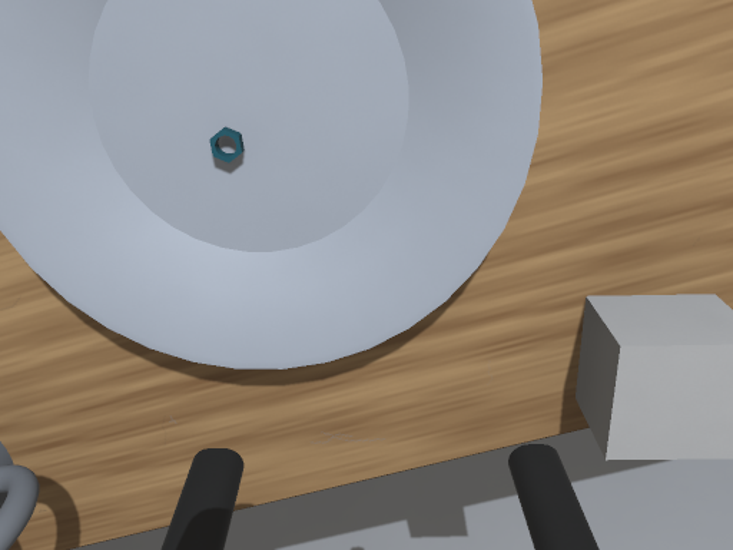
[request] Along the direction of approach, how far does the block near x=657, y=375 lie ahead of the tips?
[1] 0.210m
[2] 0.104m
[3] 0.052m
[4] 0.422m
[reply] 3
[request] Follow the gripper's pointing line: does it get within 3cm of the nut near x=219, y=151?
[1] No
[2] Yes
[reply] 1
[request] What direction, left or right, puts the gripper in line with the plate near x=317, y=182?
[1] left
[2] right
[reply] 1
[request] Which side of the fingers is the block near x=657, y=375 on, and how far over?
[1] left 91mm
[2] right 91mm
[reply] 2
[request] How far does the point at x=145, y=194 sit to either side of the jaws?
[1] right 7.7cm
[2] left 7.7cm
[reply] 2
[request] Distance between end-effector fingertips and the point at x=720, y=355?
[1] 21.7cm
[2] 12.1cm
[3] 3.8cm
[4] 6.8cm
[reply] 2
